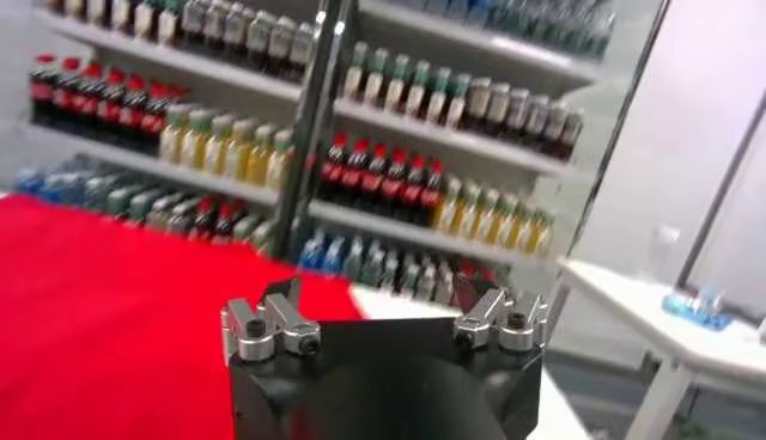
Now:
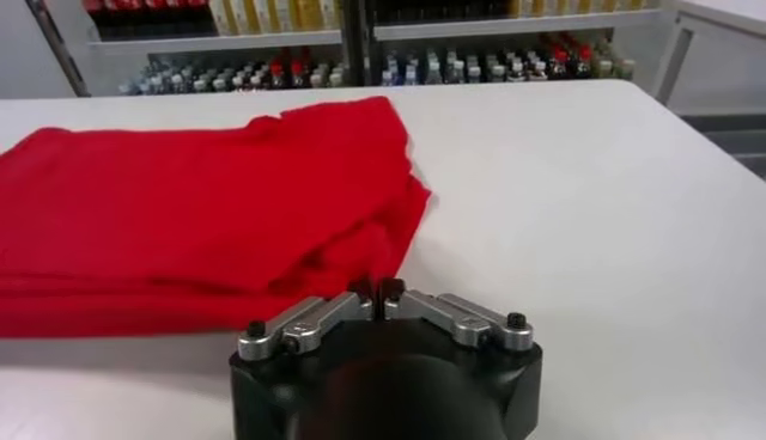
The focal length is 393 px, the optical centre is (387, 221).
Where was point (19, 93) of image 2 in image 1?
out of view
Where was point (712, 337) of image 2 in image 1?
out of view
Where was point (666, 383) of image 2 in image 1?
out of view
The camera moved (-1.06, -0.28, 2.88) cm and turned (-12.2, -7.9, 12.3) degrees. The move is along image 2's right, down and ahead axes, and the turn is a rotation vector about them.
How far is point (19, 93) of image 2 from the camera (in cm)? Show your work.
In image 1: out of view, so can't triangulate
Depth by eye ≈ 202.6 cm
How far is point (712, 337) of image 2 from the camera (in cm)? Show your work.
In image 1: out of view, so can't triangulate
Depth by eye ≈ 23.5 cm
